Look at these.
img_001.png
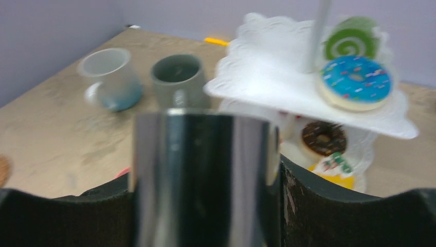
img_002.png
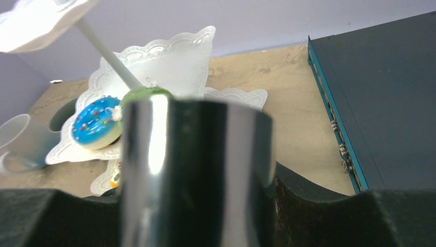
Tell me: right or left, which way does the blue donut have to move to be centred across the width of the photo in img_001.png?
left
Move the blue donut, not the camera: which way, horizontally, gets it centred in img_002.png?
right
